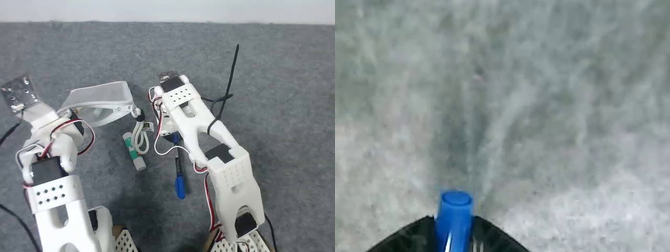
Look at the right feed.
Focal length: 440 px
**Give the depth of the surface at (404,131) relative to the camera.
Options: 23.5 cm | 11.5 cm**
11.5 cm

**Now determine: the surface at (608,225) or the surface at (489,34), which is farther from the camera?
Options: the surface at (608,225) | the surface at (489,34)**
the surface at (608,225)

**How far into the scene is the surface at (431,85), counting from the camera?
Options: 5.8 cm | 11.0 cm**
11.0 cm

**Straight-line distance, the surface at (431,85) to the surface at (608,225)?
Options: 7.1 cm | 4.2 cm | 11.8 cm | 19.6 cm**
7.1 cm

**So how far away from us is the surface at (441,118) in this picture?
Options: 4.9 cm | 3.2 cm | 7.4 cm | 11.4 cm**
11.4 cm

